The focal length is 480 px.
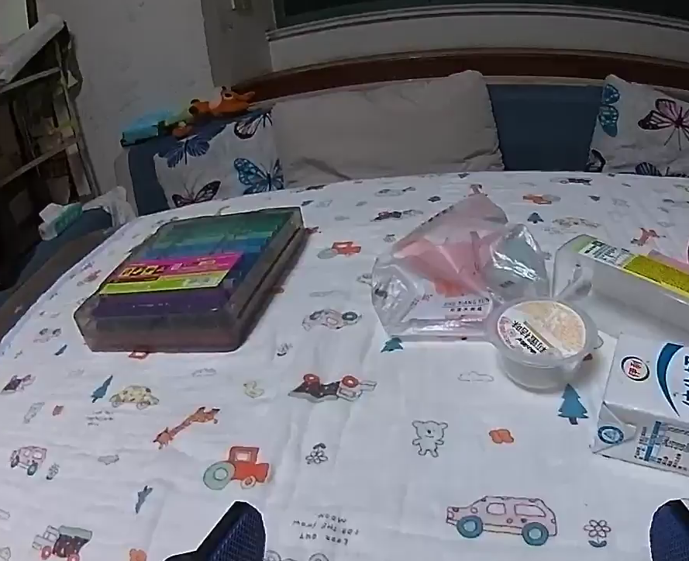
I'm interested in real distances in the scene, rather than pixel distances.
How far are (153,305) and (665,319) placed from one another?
40.2 centimetres

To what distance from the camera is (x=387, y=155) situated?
47.93 inches

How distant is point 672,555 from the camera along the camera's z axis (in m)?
0.07

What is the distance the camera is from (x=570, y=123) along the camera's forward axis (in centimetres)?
119.8

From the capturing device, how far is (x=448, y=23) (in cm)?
177.7

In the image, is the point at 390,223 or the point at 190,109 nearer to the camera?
the point at 390,223

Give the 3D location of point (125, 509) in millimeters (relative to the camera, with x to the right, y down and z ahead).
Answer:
(-146, 132, 254)

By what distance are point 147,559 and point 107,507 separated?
5.8 centimetres

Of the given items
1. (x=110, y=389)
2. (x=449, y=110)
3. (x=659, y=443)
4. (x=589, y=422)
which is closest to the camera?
(x=659, y=443)

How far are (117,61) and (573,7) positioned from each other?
179.8cm

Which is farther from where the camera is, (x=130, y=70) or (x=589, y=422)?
(x=130, y=70)

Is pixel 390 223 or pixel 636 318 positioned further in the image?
pixel 390 223

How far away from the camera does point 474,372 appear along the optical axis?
0.30m

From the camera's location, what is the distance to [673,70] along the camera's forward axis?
127.9 cm

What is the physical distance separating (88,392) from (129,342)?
6.2cm

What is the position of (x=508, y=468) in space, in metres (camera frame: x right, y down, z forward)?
(0.085, 0.099, 0.228)

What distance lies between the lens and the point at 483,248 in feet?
1.17

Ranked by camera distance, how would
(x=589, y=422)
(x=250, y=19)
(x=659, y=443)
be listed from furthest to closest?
(x=250, y=19)
(x=589, y=422)
(x=659, y=443)

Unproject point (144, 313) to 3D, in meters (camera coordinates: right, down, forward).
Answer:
(-0.177, 0.022, 0.394)

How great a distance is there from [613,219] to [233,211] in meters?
0.51

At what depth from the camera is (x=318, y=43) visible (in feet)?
6.37

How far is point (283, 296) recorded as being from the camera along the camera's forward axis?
0.45 m

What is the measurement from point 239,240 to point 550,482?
36.7cm
